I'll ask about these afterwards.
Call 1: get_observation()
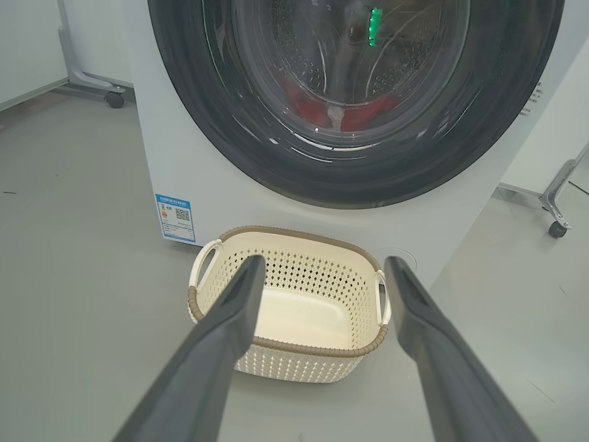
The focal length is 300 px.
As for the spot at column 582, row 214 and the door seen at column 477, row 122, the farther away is the spot at column 582, row 214.
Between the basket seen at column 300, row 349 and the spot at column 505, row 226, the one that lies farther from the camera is the spot at column 505, row 226.
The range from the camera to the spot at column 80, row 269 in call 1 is 23.9 inches.
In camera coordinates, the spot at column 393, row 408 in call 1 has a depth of 18.3 inches.
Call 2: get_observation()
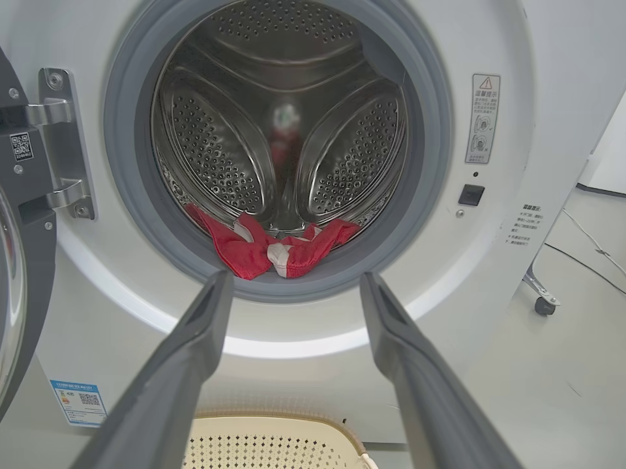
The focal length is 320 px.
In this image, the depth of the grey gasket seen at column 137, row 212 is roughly 12.6 inches.
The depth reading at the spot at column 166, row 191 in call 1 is 23.0 inches.
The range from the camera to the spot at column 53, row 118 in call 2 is 10.0 inches.
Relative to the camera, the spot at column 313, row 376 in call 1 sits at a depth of 17.2 inches.
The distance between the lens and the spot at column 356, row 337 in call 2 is 15.9 inches.
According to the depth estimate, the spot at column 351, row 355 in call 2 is 16.0 inches from the camera.
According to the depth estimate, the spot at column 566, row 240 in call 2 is 66.5 inches from the camera.
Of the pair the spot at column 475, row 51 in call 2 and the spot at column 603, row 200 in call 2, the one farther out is the spot at column 603, row 200 in call 2.
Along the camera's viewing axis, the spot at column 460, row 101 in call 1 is 14.7 inches out.
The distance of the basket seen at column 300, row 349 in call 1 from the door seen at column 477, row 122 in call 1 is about 14.6 inches.
